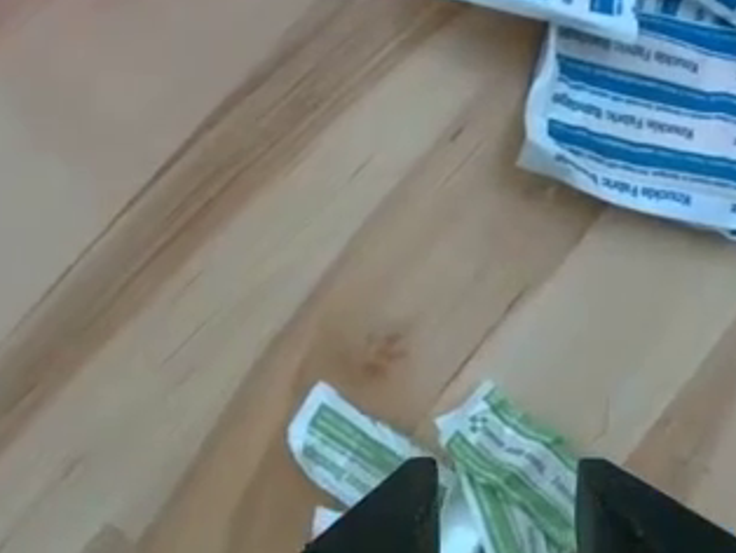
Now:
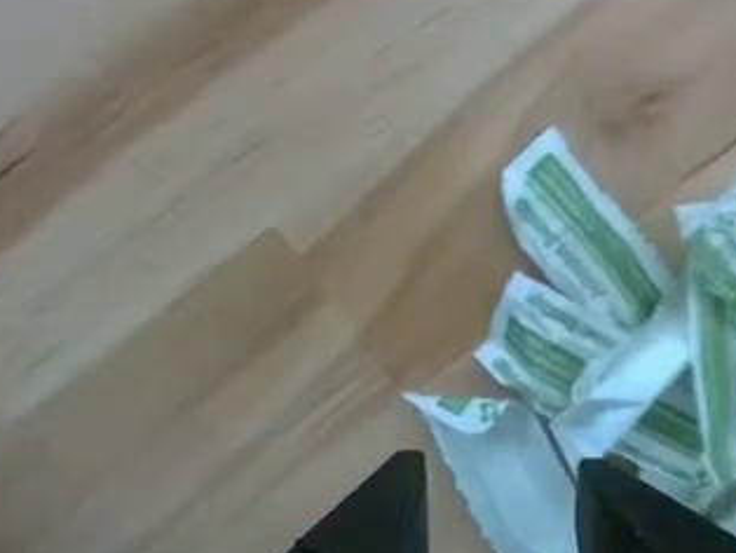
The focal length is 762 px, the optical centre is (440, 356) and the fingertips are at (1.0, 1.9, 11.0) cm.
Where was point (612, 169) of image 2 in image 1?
[378, 402]
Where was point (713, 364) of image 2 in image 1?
[501, 538]
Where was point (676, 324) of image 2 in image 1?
[461, 514]
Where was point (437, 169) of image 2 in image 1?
[233, 441]
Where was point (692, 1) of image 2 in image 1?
[404, 260]
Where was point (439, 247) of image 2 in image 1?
[253, 504]
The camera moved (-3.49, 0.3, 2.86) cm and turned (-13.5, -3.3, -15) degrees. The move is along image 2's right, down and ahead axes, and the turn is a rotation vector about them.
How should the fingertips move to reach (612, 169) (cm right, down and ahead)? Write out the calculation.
Same point in image 1: (378, 402)
Lens distortion: small
Without the rotation = (378, 402) rotated by (13.5, 3.3, 15) degrees = (435, 211)
Shift in x = 435 − 612 = -177 px
Pixels from centre = 435 − 440 = -5 px
Depth = (focal length × move right − pixels from centre × move ahead) ÷ shift = (762 × (-3.49) − (-5) × 2.86) ÷ (-177) = (-2659.38 − (-14.3)) ÷ (-177) = -2645.08 ÷ (-177) = 14.9 cm
Right of the camera = (x − centre x) × depth ÷ focal length = (612 − 440) × 14.9 ÷ 762 = 3.4 cm
Down from the camera = (y − centre y) × depth ÷ focal length = (169 − 356) × 14.9 ÷ 762 = -3.7 cm
Offset = (right, down, depth) − fingertips = (3.4, -3.7, 14.9) − (1.0, 1.9, 11.0) = (2.4, -5.6, 3.9) cm
Would closing now pinch that exact spot? no
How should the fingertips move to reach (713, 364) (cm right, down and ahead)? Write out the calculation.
Same point in image 1: (501, 538)
Lens distortion: small
Without the rotation = (501, 538) rotated by (13.5, 3.3, 15) degrees = (518, 372)
Shift in x = 518 − 713 = -195 px
Pixels from centre = 518 − 440 = 78 px
Depth = (focal length × move right − pixels from centre × move ahead) ÷ shift = (762 × (-3.49) − 78 × 2.86) ÷ (-195) = (-2659.38 − 223.08) ÷ (-195) = -2882.46 ÷ (-195) = 14.8 cm
Right of the camera = (x − centre x) × depth ÷ focal length = (713 − 440) × 14.8 ÷ 762 = 5.3 cm
Down from the camera = (y − centre y) × depth ÷ focal length = (364 − 356) × 14.8 ÷ 762 = 0.2 cm
Offset = (right, down, depth) − fingertips = (5.3, 0.2, 14.8) − (1.0, 1.9, 11.0) = (4.3, -1.7, 3.8) cm
Would closing now pinch that exact spot? no
